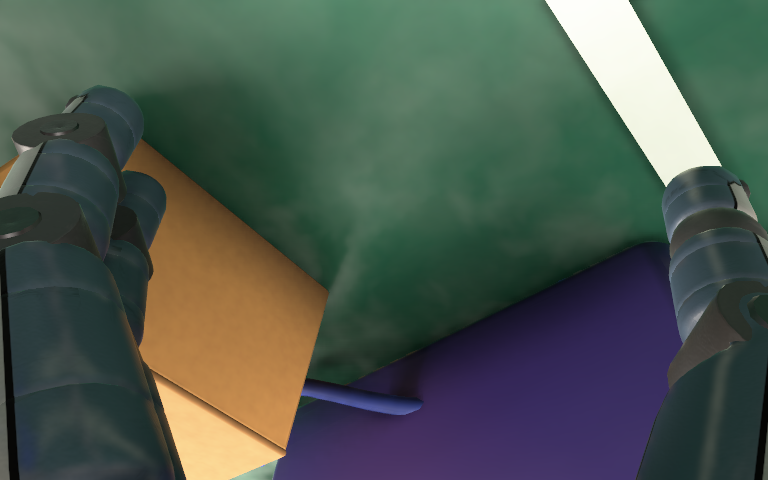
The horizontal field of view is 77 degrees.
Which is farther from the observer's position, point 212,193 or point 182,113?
point 212,193

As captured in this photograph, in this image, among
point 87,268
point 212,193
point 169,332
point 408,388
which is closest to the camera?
point 87,268

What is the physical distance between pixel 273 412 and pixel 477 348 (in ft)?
0.344

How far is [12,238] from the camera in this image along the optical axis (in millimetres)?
66

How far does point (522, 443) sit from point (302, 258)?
0.133 metres

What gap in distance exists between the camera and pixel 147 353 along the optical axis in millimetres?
166

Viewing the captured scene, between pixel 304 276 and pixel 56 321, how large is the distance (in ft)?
0.642

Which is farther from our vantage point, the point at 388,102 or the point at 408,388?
the point at 408,388

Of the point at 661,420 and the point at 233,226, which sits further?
the point at 233,226

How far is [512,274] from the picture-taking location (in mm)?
240

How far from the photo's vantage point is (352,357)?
0.293 m

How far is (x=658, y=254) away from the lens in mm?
205

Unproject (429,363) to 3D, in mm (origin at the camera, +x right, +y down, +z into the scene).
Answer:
(25, 67, 261)

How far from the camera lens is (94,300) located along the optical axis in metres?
0.061

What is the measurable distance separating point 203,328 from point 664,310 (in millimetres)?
179

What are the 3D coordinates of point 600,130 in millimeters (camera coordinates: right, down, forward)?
(85, -43, 189)

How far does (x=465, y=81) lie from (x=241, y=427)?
155 millimetres

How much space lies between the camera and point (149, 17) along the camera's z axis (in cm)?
18.1

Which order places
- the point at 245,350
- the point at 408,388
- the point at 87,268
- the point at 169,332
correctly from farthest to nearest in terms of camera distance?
the point at 408,388 → the point at 245,350 → the point at 169,332 → the point at 87,268

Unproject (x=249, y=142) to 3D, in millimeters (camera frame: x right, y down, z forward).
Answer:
(-58, -42, 209)

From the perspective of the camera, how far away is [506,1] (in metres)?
0.165

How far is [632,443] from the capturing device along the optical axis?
0.161 meters

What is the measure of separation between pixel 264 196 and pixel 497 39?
12.2 centimetres
